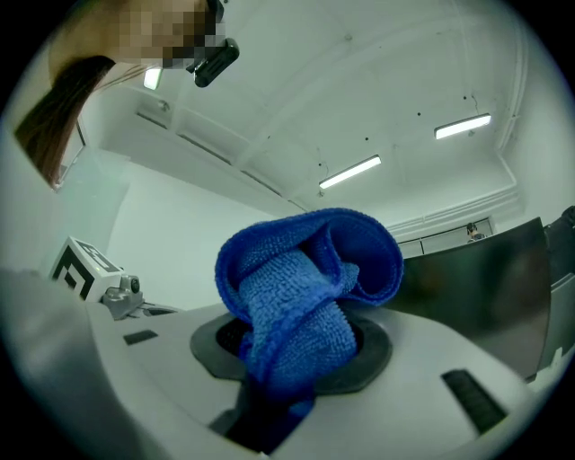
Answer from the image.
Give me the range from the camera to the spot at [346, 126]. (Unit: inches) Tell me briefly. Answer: Along the camera's viewing axis, the spot at [346, 126] is 75.6 in out.
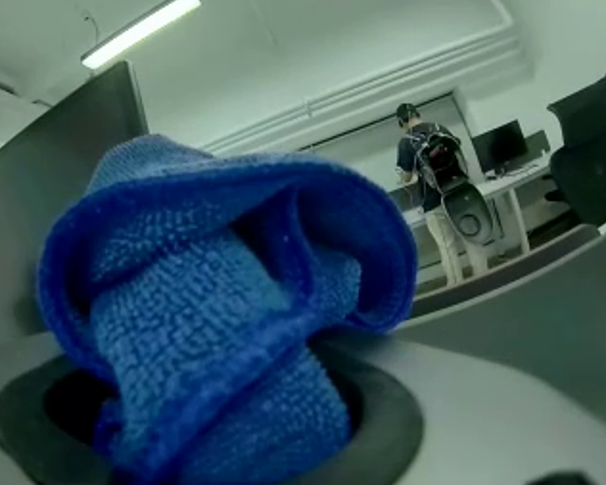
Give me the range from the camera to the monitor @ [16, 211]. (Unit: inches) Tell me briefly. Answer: Along the camera's viewing axis, the monitor @ [16, 211] is 4.7 in out.
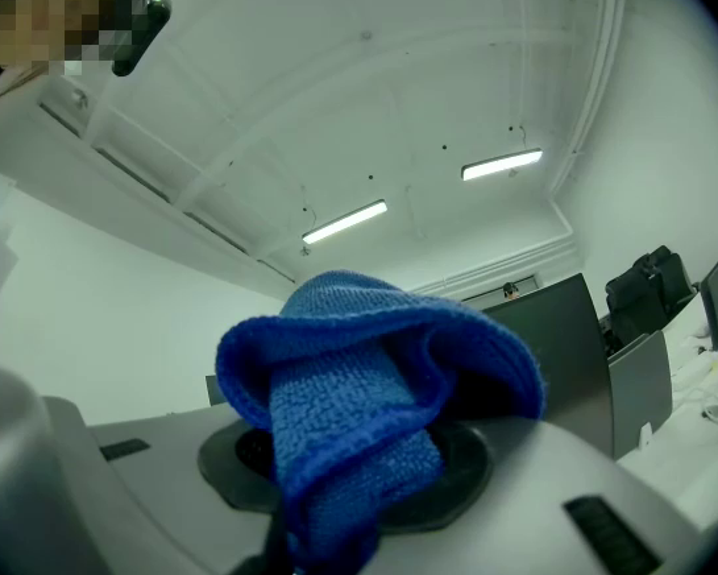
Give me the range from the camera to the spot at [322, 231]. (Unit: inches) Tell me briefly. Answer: Along the camera's viewing axis, the spot at [322, 231] is 99.7 in out.
